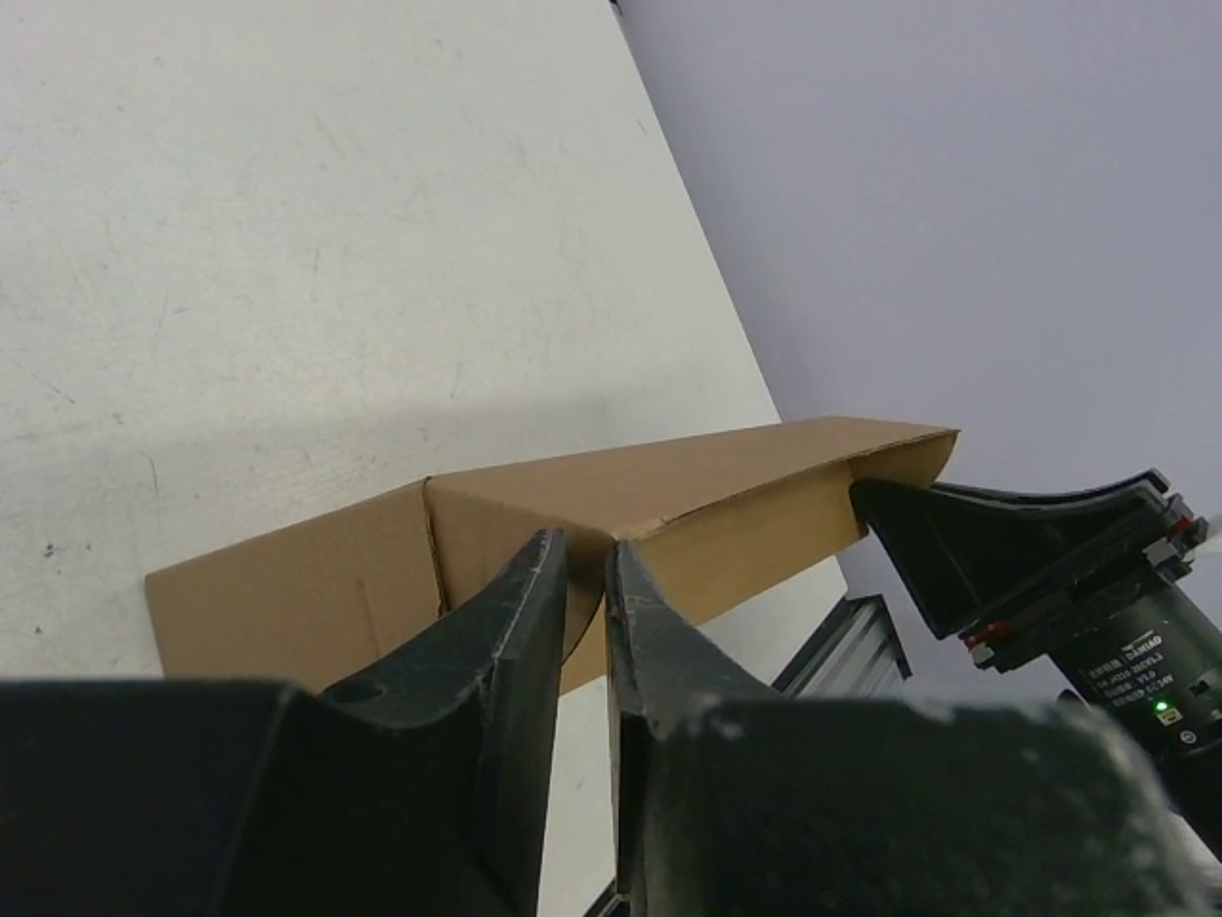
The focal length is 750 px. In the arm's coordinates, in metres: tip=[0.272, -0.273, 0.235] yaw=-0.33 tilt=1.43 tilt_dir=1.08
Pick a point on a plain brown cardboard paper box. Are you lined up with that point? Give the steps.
Plain brown cardboard paper box: at (443, 539)
Where the gripper would land if it went straight down: (358, 626)
Error right in the image ≈ -0.003 m
Error up in the image ≈ 0.014 m
Image right, in the arm's axes = (cos(yaw), sin(yaw)) = (cos(-0.33), sin(-0.33)) = (0.946, -0.324)
Image up, in the arm's axes = (-sin(yaw), cos(yaw)) = (0.324, 0.946)
Move = error right × image right + error up × image up = -0.003 × (0.946, -0.324) + 0.014 × (0.324, 0.946) = (0.002, 0.014) m
Goal = tip + move = (0.272, -0.273) + (0.002, 0.014) = (0.274, -0.259) m
Distance to move = √(0.002² + 0.014²) = 0.014 m
Lined up (within 0.02 m)? 0.014 < 0.02, so yes
